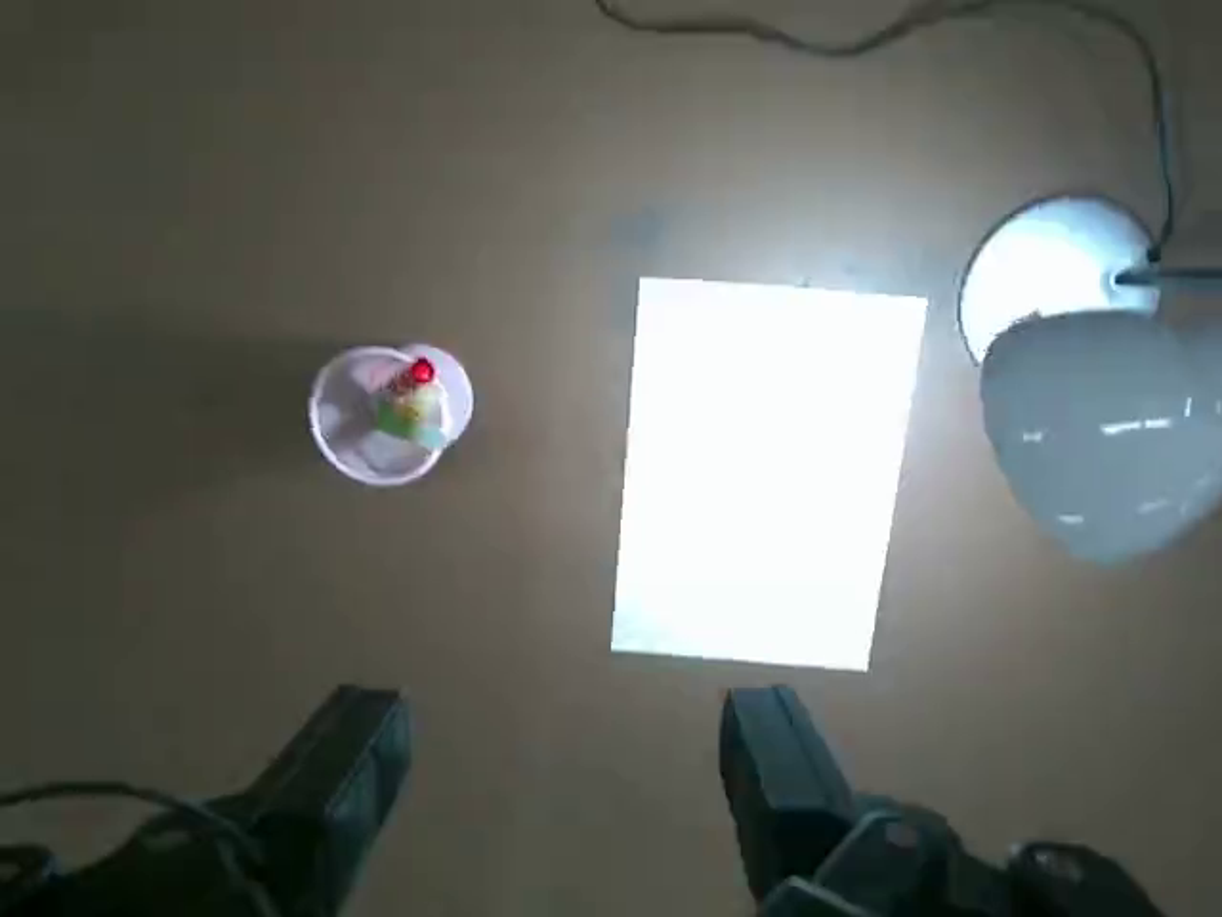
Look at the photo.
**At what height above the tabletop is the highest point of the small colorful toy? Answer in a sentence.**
Measured up from the tabletop, the highest point of the small colorful toy is at 12.8 cm.

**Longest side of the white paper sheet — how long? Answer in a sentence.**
At its longest, the white paper sheet measures roughly 29.7 cm.

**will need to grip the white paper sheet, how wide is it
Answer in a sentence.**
For the white paper sheet, the width is 20.8 cm.

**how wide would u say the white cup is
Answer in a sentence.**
A gripper closing on the white cup needs an opening of about 11.2 cm.

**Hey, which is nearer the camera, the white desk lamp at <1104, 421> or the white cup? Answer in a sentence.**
Depth-wise, of the white desk lamp at <1104, 421> and the white cup, the nearer is the white desk lamp.

